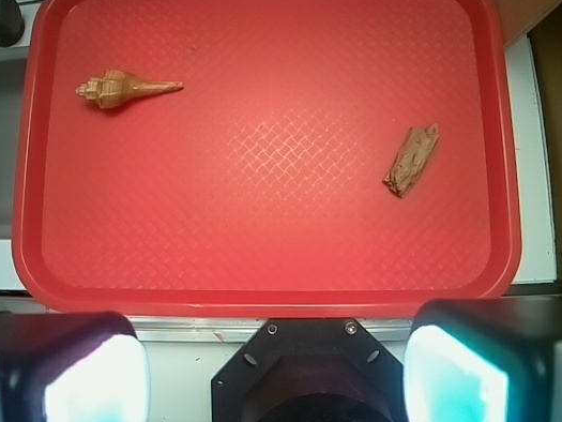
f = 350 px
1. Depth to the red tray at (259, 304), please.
about 28 centimeters
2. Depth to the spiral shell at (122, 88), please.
about 29 centimeters
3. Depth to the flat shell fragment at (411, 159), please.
about 29 centimeters
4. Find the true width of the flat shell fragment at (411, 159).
about 2 centimeters
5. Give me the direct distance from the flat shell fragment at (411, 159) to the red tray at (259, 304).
about 17 centimeters
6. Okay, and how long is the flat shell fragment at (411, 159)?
about 6 centimeters
